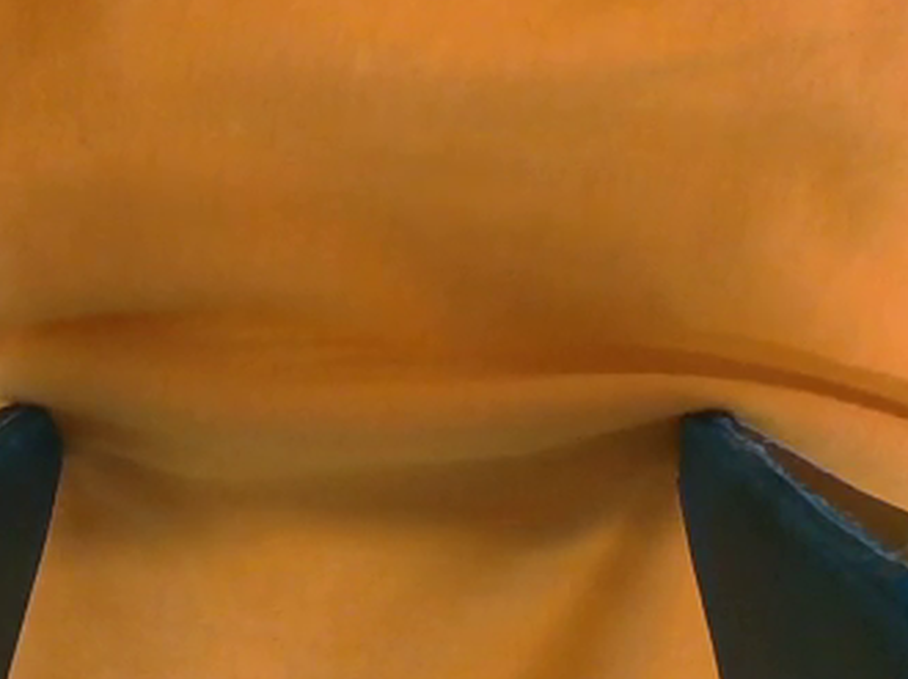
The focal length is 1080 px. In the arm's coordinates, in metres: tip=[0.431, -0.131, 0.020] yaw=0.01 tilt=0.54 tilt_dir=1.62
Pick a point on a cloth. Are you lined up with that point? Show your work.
Cloth: at (370, 48)
Going straight down, the gripper lands at: (363, 427)
Error right in the picture ≈ 0.002 m
Error up in the picture ≈ 0.052 m
Picture right, in the arm's axes = (cos(yaw), sin(yaw)) = (cos(0.01), sin(0.01)) = (1.000, 0.010)
Picture up, in the arm's axes = (-sin(yaw), cos(yaw)) = (-0.010, 1.000)
Move = error right * picture right + error up * picture up = 0.002 * (1.000, 0.010) + 0.052 * (-0.010, 1.000) = (0.001, 0.052) m
Goal = tip + move = (0.431, -0.131) + (0.001, 0.052) = (0.432, -0.079) m
Distance to move = sqrt(0.001^2 + 0.052^2) = 0.052 m
Lined up (within 0.02 m)? 0.052 >= 0.02, so no
